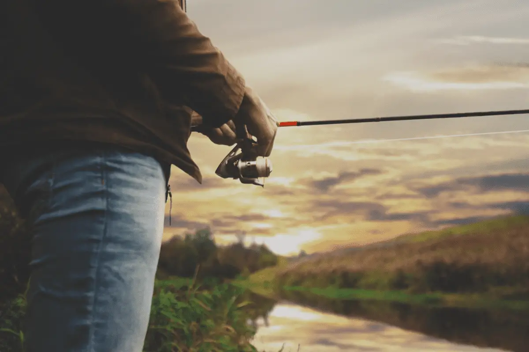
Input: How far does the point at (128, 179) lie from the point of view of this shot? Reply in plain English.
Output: Estimated at 4.2 feet.
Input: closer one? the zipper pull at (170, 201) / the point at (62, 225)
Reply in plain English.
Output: Looks like the point at (62, 225).
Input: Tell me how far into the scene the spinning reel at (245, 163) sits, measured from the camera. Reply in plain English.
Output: 5.6 feet.
